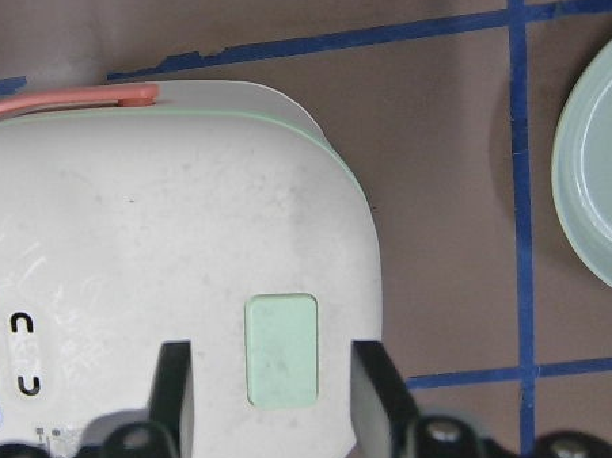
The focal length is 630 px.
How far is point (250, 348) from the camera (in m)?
0.223
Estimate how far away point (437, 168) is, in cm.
39.3
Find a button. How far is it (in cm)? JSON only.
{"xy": [282, 346], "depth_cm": 22.3}
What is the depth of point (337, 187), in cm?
22.3
